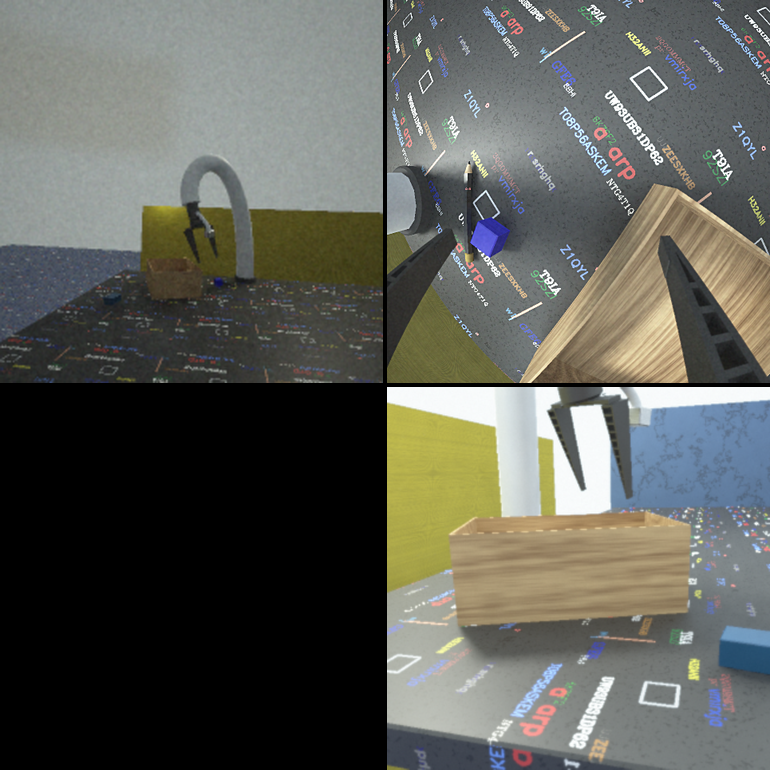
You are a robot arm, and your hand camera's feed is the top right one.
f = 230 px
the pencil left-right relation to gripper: Left.
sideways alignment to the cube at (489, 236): Left: 81 millimetres.
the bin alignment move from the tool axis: Right: 64 millimetres, down: 129 millimetres.
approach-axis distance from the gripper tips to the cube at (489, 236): 80 millimetres.
